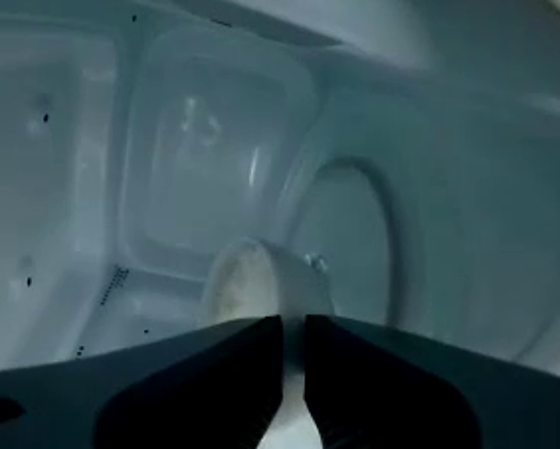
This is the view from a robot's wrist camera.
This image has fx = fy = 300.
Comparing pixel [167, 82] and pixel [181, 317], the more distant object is pixel [181, 317].
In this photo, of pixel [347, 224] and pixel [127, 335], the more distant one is pixel [127, 335].
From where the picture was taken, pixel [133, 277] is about 13.5 inches away.
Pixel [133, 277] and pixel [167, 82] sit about 9.0 inches from each other.
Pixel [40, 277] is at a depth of 9.0 inches.
